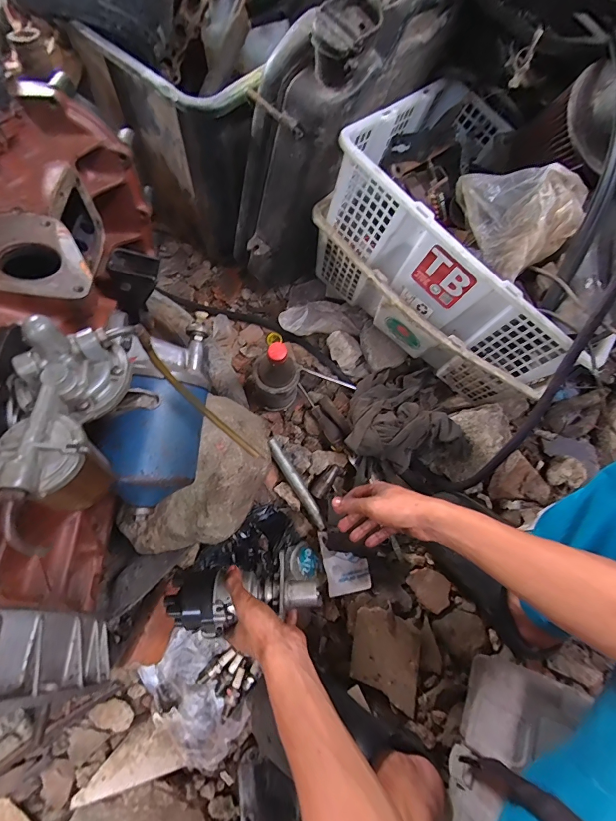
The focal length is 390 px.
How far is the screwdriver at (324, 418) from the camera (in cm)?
74.9
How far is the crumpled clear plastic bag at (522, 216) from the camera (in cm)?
55.2
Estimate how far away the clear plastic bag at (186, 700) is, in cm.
56.7
